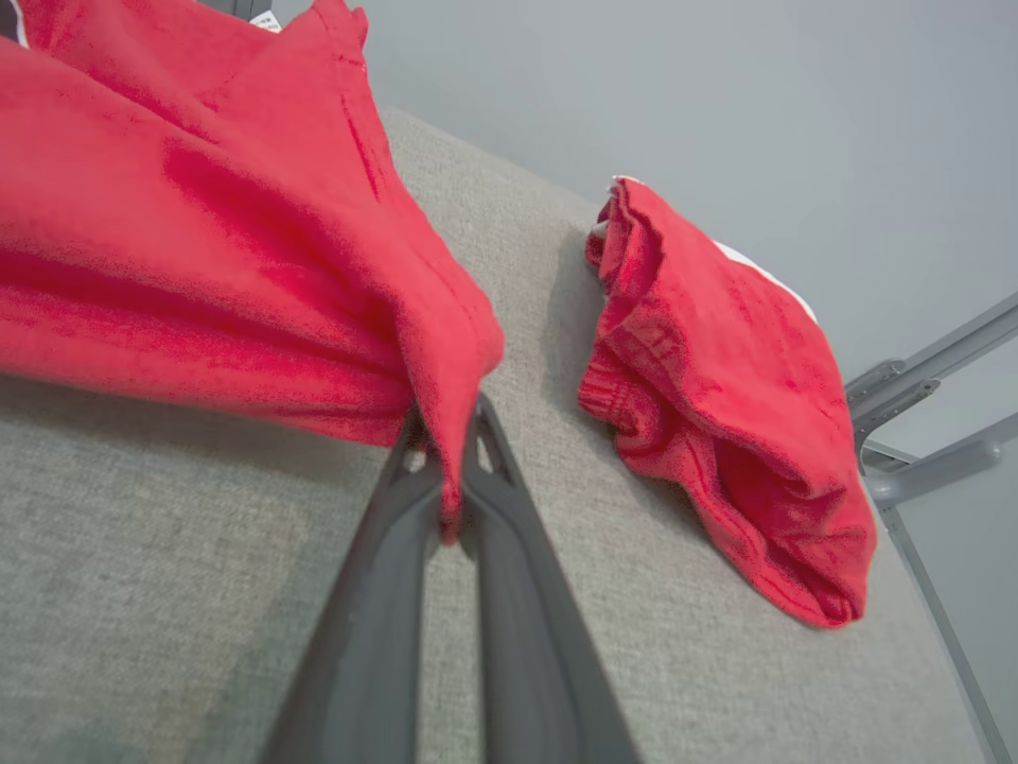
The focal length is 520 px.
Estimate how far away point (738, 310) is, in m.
0.21
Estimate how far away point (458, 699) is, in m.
0.11
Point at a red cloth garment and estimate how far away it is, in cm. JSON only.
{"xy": [709, 383], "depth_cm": 15.9}
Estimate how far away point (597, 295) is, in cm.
24.3
